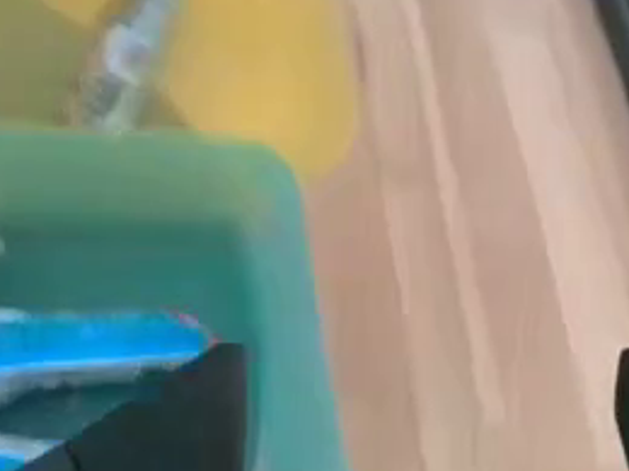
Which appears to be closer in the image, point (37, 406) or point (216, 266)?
point (37, 406)

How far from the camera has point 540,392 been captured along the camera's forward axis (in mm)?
378

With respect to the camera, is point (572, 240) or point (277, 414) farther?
point (572, 240)

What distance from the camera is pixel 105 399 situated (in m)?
0.305

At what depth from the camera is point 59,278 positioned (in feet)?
1.066

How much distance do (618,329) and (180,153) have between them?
0.256m

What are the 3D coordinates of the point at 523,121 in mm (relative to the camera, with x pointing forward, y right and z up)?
(467, 127, 69)

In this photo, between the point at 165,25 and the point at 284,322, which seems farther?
the point at 165,25

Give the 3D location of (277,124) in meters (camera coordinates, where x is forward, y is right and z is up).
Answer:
(0.404, -0.019, 0.057)

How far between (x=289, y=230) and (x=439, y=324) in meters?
0.115

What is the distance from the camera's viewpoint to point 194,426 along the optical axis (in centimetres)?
8.3

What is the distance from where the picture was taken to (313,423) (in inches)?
10.69

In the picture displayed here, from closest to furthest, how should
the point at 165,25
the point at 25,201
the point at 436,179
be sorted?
the point at 25,201, the point at 165,25, the point at 436,179

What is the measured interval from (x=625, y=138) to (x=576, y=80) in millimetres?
49

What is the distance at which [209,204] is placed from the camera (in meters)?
0.337

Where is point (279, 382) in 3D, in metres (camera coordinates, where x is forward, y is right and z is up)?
(0.308, -0.013, -0.058)

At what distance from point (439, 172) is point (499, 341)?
9.9 cm

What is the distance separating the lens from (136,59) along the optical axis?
1.193 ft

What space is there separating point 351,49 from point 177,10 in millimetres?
100

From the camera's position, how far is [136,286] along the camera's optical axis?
0.334 metres

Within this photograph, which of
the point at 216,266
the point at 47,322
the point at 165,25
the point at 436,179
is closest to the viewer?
the point at 47,322

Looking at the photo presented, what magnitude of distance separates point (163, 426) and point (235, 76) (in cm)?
35.1

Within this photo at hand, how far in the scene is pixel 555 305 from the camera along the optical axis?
0.406 m
